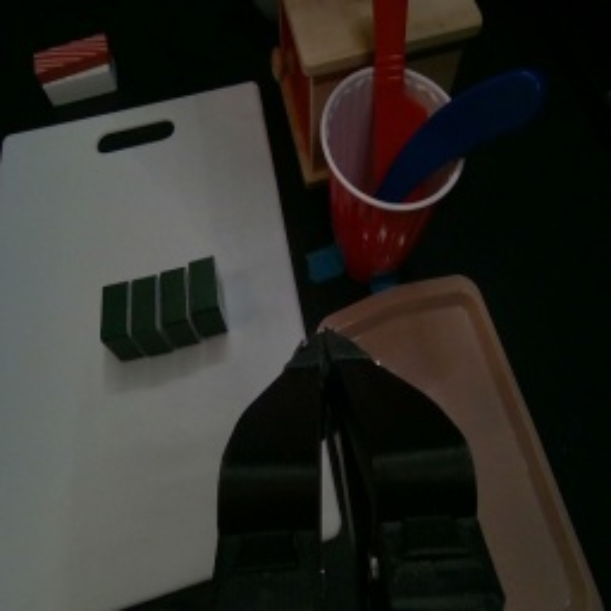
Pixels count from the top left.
Which has the larger distance to the camera, pixel x=356, y=182 or the white board at x=99, y=478? pixel x=356, y=182
Determine the distance from pixel x=70, y=383 to the white board at x=99, y=478. about 6.9 cm
I want to know how far pixel x=70, y=383 is from the camera. about 30.9 cm
